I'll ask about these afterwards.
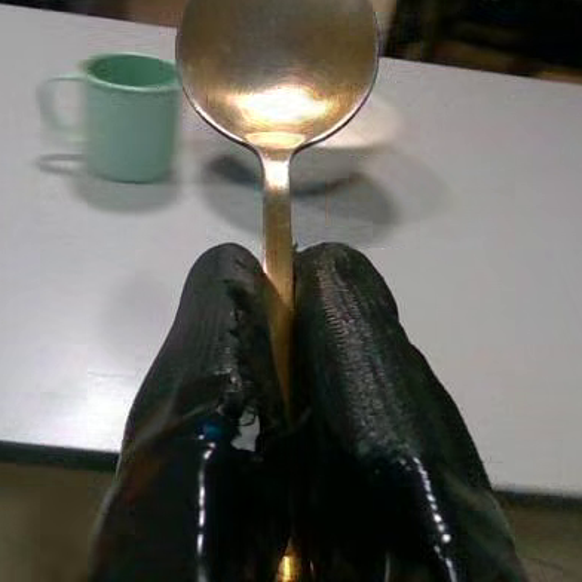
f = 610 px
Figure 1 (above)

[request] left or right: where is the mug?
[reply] Left.
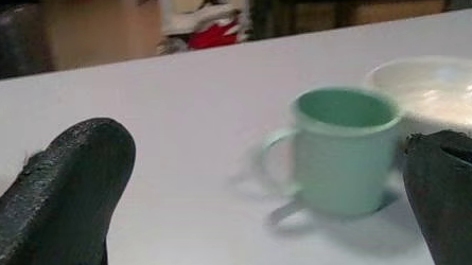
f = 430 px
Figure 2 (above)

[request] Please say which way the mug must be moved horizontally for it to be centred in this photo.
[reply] Left.
